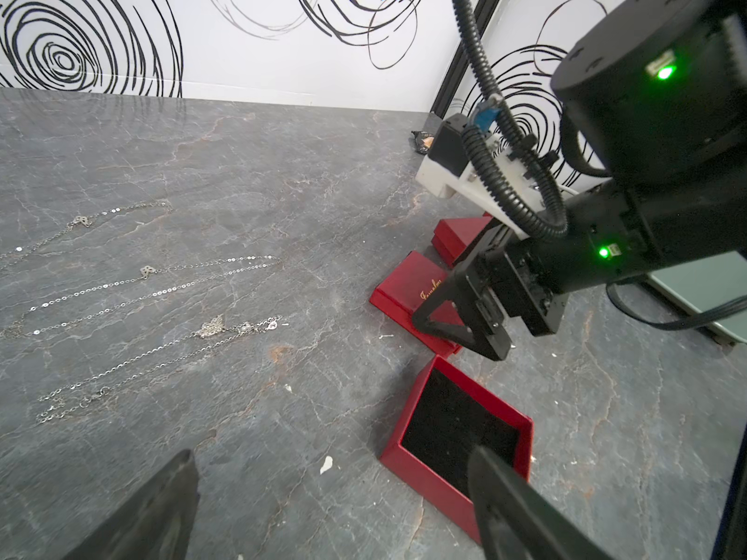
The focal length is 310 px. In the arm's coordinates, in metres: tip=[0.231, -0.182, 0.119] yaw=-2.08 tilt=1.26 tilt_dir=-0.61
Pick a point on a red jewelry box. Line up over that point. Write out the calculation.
Red jewelry box: pixel (458, 232)
Where the gripper would land: (272, 528)
Offset right in the image ~ 0.176 m
Offset up in the image ~ 0.262 m
Image right, in the arm's axes = (cos(yaw), sin(yaw)) = (cos(-2.08), sin(-2.08)) = (-0.487, -0.873)
Image up, in the arm's axes = (-sin(yaw), cos(yaw)) = (0.873, -0.487)
Move = offset right * image right + offset up * image up = 0.176 * (-0.487, -0.873) + 0.262 * (0.873, -0.487) = (0.143, -0.281) m
Target = tip + move = (0.231, -0.182) + (0.143, -0.281) = (0.374, -0.463) m
Length of the move = sqrt(0.143**2 + (-0.281)**2) = 0.315 m
Already lined up (within 0.02 m)? 0.315 >= 0.02, so no
